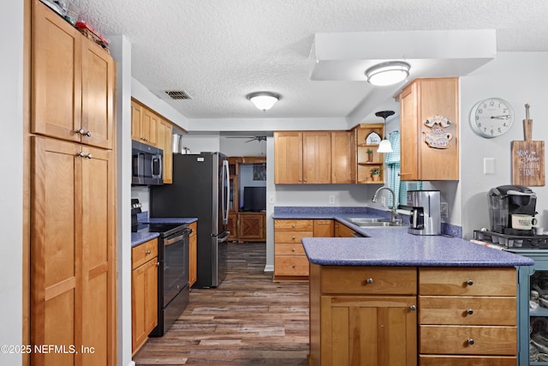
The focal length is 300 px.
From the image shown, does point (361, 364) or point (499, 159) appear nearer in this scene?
point (361, 364)

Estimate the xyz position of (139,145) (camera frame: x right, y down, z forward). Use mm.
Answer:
(-1236, -347, 2812)

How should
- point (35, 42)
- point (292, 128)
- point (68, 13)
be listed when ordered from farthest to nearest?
point (292, 128)
point (68, 13)
point (35, 42)

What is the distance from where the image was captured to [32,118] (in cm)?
126

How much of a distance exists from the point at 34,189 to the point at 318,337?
160cm

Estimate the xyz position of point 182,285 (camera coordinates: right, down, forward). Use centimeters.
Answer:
(-96, 108, 321)

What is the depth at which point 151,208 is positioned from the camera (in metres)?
3.98

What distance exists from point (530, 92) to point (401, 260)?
179 centimetres

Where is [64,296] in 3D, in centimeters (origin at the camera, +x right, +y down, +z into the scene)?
(-101, 55, 147)

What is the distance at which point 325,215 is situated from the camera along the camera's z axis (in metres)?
4.50

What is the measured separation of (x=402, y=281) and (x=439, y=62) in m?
1.46

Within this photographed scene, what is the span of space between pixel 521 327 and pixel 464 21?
6.21ft

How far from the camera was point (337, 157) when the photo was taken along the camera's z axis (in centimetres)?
454

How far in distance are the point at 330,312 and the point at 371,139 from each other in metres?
3.08

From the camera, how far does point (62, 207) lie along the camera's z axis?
1.45 metres

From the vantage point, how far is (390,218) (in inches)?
154

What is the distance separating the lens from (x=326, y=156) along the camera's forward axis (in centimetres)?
454

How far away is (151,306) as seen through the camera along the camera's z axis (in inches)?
100

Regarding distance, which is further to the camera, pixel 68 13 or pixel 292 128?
pixel 292 128

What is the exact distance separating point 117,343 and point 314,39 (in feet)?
7.93

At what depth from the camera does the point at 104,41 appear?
1873 mm

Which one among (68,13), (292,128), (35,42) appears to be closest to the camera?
(35,42)

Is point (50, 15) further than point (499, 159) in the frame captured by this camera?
No
